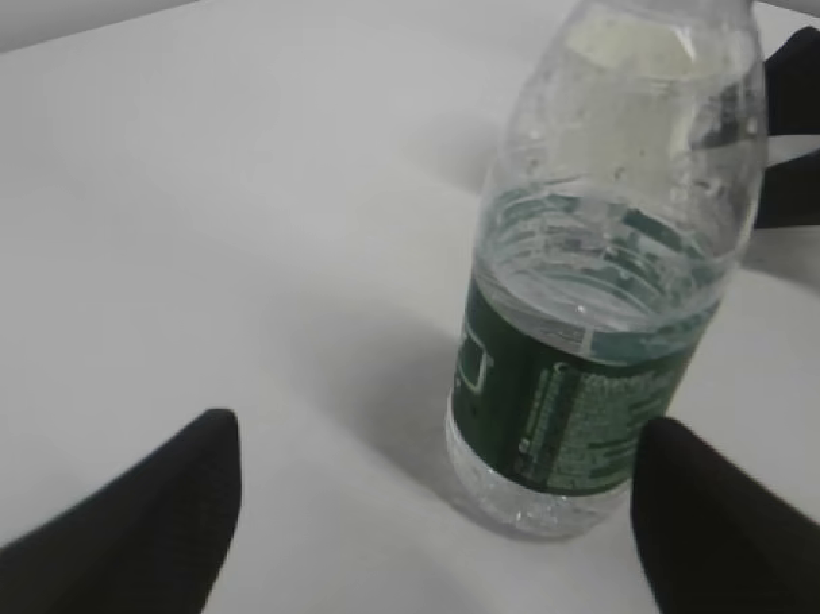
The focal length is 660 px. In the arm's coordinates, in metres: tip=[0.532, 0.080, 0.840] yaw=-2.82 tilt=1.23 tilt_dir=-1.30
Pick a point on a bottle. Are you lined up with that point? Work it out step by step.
Bottle: pixel (608, 277)
Going straight down, the gripper lands at: (407, 606)
Gap right in the image ≈ 0.027 m
Gap up in the image ≈ 0.025 m
Image right, in the arm's axes = (cos(yaw), sin(yaw)) = (cos(-2.82), sin(-2.82)) = (-0.949, -0.316)
Image up, in the arm's axes = (-sin(yaw), cos(yaw)) = (0.316, -0.949)
Move = gap right × image right + gap up × image up = 0.027 × (-0.949, -0.316) + 0.025 × (0.316, -0.949) = (-0.018, -0.032) m
Goal = tip + move = (0.532, 0.080) + (-0.018, -0.032) = (0.514, 0.048) m
Distance to move = √((-0.018)² + (-0.032)²) = 0.037 m
Lined up (within 0.02 m)? 0.037 ≥ 0.02, so no
